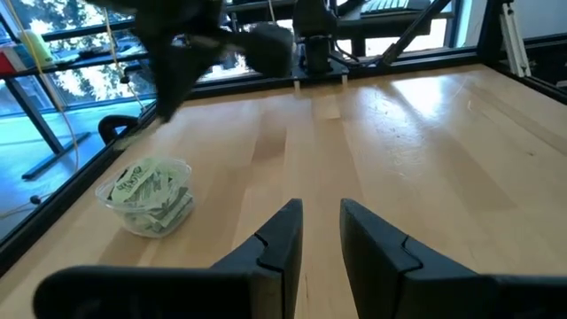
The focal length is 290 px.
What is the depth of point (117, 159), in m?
0.479
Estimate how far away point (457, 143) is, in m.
0.389
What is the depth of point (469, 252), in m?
0.247
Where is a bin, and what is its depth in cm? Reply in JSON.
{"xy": [148, 195], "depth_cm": 29.4}
